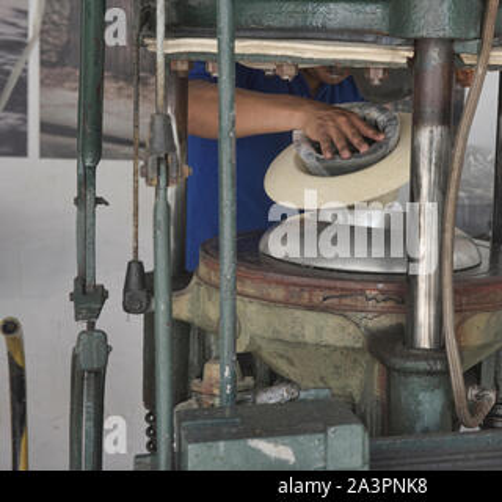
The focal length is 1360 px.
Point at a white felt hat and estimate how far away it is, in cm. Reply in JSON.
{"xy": [341, 185], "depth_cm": 255.9}
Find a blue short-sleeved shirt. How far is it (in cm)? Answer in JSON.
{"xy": [245, 159], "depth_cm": 357.5}
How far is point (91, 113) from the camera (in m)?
2.65
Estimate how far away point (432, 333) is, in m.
2.32
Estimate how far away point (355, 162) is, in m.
2.60
